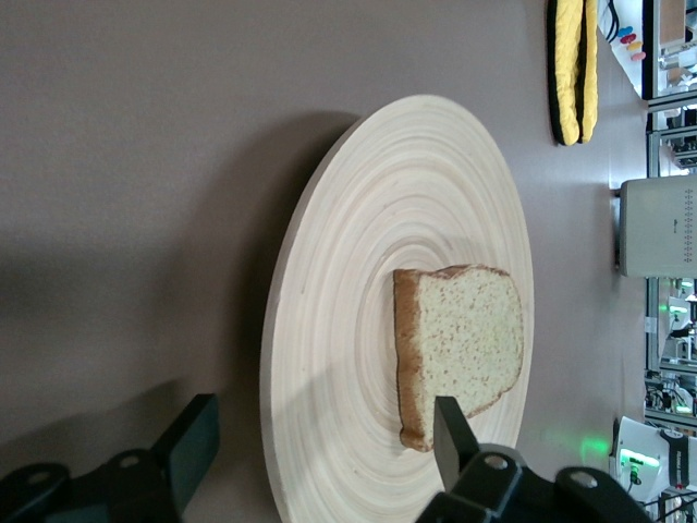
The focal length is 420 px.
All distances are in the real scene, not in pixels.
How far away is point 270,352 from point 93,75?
0.401 ft

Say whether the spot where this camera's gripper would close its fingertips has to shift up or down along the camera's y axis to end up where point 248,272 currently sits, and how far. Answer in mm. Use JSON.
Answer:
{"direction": "up", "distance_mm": 59}

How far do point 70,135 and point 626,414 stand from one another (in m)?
1.54

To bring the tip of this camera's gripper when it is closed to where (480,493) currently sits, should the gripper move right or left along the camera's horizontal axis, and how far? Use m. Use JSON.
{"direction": "right", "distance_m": 0.040}

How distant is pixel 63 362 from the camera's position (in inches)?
5.81

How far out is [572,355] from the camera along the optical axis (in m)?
0.72

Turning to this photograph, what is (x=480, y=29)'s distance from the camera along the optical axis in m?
0.42

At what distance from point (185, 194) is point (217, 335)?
6.5 centimetres

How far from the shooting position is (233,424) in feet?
0.67

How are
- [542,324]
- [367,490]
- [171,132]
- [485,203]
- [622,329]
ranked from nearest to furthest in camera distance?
[171,132]
[367,490]
[485,203]
[542,324]
[622,329]

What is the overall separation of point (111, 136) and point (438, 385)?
0.770 ft

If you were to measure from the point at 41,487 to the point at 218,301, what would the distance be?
10.5 cm

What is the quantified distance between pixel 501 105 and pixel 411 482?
0.39 metres

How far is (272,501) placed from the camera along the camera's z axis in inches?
8.81

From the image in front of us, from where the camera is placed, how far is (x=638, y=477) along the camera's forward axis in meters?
1.00

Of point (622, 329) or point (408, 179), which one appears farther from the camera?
point (622, 329)

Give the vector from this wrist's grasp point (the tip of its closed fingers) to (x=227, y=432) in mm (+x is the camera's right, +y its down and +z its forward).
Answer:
(-49, 17, 36)

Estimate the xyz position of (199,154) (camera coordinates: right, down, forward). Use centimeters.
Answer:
(-6.8, -5.0, 18.7)

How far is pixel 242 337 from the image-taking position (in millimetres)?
207

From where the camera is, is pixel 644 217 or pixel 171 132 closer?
pixel 171 132

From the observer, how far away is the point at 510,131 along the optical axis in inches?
18.94

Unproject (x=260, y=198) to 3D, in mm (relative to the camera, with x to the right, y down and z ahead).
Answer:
(-46, -34, 215)

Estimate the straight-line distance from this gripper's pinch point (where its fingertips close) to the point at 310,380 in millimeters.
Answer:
41

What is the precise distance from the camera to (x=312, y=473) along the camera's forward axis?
0.654ft

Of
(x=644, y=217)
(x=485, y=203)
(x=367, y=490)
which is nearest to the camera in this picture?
(x=367, y=490)

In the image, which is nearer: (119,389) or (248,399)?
(119,389)

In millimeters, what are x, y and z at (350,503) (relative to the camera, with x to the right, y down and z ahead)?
(-1, 131, 231)
